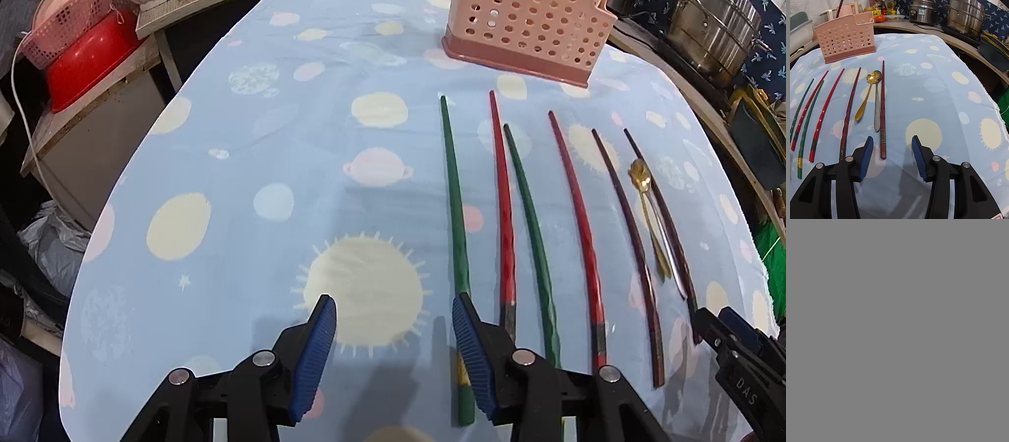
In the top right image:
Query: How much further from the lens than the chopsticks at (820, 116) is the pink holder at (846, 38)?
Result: 2.9 inches
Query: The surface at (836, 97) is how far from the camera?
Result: 7.1 inches
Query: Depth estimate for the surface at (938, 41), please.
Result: 13.4 inches
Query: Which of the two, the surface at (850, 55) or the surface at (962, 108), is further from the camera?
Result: The surface at (850, 55)
